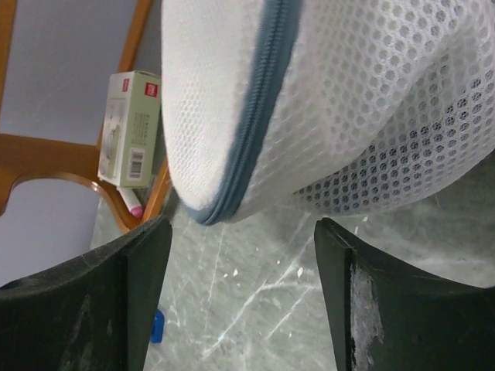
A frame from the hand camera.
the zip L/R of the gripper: Right.
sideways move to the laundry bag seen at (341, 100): 0.030 m to the right.
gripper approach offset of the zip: 0.005 m.
